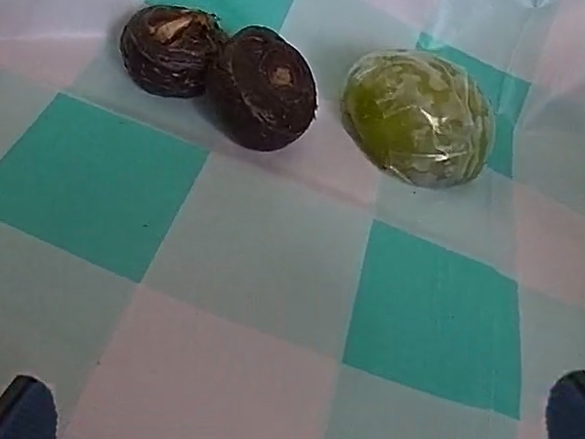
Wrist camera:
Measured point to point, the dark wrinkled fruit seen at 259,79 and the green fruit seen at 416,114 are 57 mm apart.
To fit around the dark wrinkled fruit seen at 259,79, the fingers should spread 39 mm.
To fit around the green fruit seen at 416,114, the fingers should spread 59 mm.
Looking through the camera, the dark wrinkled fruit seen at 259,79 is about 193 mm away.
